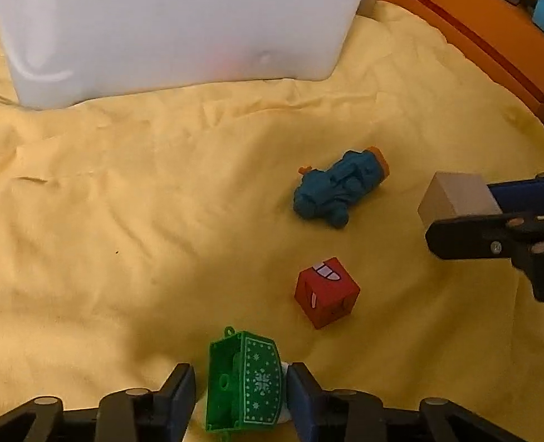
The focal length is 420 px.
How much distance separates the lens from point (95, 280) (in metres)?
0.175

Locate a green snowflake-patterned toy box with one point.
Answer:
(245,384)

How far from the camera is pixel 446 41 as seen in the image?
40.9 cm

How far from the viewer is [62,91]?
0.776 feet

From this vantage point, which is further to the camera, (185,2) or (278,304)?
(185,2)

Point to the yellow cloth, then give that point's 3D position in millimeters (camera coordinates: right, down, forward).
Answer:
[18, 230], at (-123, 1, 177)

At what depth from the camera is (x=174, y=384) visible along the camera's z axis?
0.366ft

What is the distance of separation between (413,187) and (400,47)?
0.162 m

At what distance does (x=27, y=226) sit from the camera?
180mm

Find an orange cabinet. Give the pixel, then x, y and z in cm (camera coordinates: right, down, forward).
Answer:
(491, 24), at (23.0, -21.2, 35.6)

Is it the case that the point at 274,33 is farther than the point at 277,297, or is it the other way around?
the point at 274,33

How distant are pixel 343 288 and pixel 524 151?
0.243 m

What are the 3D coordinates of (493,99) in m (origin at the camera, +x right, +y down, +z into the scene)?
(0.205, -0.118, 0.337)

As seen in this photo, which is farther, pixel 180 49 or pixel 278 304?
pixel 180 49

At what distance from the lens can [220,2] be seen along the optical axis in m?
0.232

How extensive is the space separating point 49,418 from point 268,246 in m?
0.142

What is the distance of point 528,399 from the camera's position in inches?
6.69

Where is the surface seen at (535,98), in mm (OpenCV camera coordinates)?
(255, -127, 331)

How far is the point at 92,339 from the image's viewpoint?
0.154 meters

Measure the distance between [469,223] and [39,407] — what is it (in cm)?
16.2
